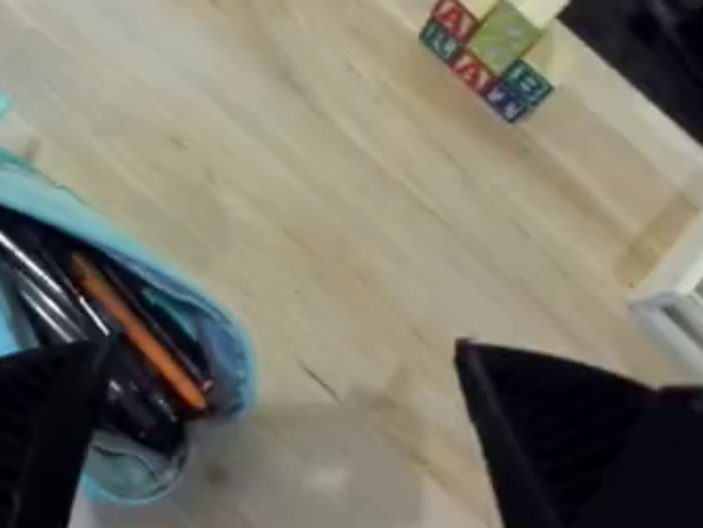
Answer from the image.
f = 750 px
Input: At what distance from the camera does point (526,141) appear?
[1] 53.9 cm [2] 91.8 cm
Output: 1
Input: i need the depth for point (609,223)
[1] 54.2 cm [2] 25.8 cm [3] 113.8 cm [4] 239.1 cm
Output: 1
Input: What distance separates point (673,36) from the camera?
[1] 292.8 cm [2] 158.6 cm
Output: 2
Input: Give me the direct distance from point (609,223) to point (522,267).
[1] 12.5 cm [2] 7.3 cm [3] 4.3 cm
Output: 2
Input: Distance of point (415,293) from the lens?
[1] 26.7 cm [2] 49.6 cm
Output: 2
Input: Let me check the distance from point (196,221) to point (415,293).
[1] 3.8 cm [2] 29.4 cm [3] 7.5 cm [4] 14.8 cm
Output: 4
